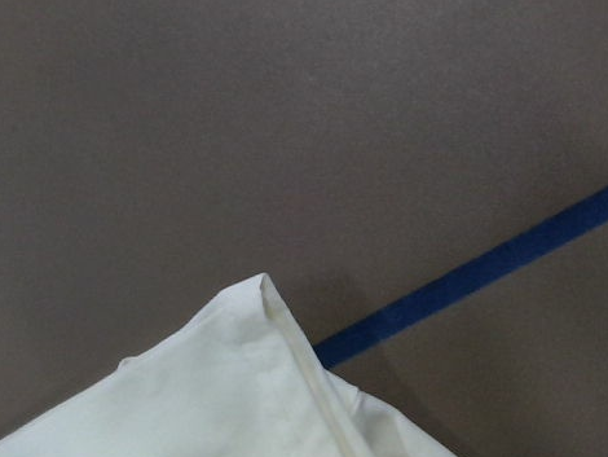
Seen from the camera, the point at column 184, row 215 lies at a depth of 225 mm.
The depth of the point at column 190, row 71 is 226 mm.
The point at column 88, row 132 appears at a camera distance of 235 mm.
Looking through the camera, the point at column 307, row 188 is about 215 mm away.
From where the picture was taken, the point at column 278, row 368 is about 207 mm away.
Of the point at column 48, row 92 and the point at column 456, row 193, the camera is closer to the point at column 456, row 193.
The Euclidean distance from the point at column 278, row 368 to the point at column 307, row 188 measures 64 mm.
